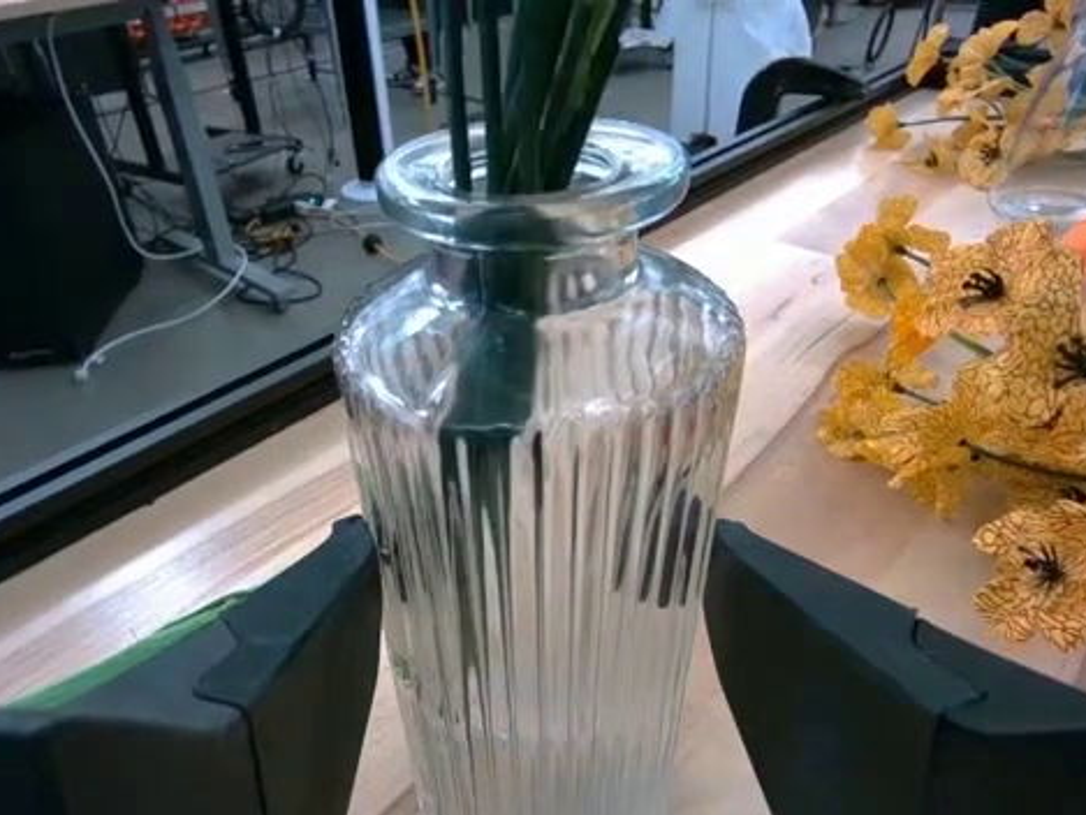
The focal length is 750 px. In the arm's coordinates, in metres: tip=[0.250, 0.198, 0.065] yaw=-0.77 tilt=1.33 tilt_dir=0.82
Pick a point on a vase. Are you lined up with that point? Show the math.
Vase: pixel (540, 357)
Going straight down, the gripper lands at: (545, 553)
Gap right in the picture ≈ 0.000 m
Gap up in the picture ≈ -0.011 m, ignoring height (the point only appears above the landing spot because of the viewpoint)
Picture right, in the arm's axes = (cos(yaw), sin(yaw)) = (cos(-0.77), sin(-0.77)) = (0.718, -0.696)
Picture up, in the arm's axes = (-sin(yaw), cos(yaw)) = (0.696, 0.718)
Move = gap right × picture right + gap up × picture up = 0.000 × (0.718, -0.696) + (-0.011) × (0.696, 0.718) = (-0.008, -0.008) m
Goal = tip + move = (0.250, 0.198) + (-0.008, -0.008) = (0.242, 0.190) m
Length of the move = √((-0.008)² + (-0.008)²) = 0.011 m
Lined up (within 0.02 m)? 0.011 < 0.02, so yes
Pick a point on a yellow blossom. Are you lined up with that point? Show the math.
Yellow blossom: pixel (1064, 591)
Going straight down, the gripper lands at: (545, 553)
Gap right in the picture ≈ 0.110 m
Gap up in the picture ≈ 0.029 m, ignoring height (the point only appears below the landing spot because of the viewpoint)
Picture right, in the arm's axes = (cos(yaw), sin(yaw)) = (cos(-0.77), sin(-0.77)) = (0.718, -0.696)
Picture up, in the arm's axes = (-sin(yaw), cos(yaw)) = (0.696, 0.718)
Move = gap right × picture right + gap up × picture up = 0.110 × (0.718, -0.696) + 0.029 × (0.696, 0.718) = (0.099, -0.056) m
Goal = tip + move = (0.250, 0.198) + (0.099, -0.056) = (0.349, 0.142) m
Length of the move = √(0.099² + (-0.056)²) = 0.114 m
Lined up (within 0.02 m)? 0.114 ≥ 0.02, so no
